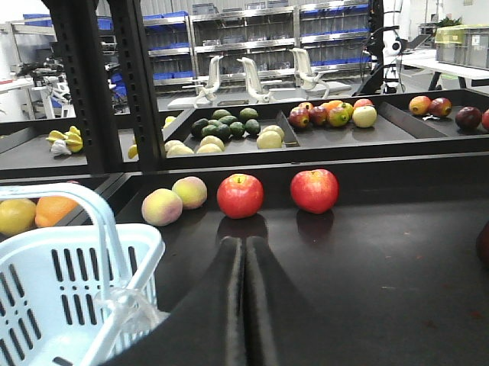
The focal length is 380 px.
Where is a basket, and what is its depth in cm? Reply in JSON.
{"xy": [59, 272], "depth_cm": 48.7}
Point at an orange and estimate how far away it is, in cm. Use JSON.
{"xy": [53, 207], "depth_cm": 77.6}
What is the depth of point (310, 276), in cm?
58.9
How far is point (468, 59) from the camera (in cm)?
224.5
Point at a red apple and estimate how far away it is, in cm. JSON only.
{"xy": [240, 192], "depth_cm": 76.1}
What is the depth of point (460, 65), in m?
2.339
